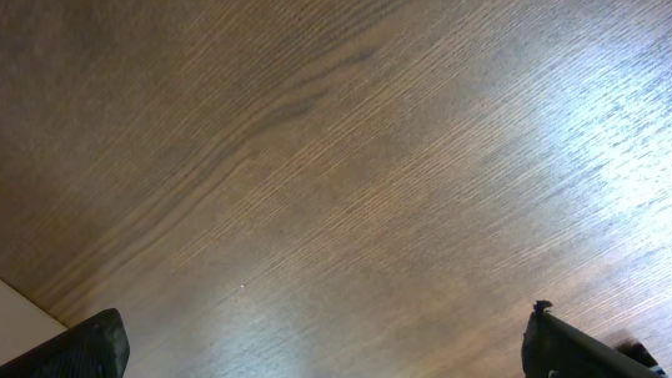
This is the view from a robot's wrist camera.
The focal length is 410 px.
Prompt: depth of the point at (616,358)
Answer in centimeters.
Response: 7.1cm

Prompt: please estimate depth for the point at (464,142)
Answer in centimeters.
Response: 26.1cm

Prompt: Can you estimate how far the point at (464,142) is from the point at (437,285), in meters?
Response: 0.115m

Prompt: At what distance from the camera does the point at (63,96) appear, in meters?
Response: 0.254m

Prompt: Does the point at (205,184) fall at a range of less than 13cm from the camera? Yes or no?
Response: no

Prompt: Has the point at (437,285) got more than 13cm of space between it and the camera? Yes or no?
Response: yes

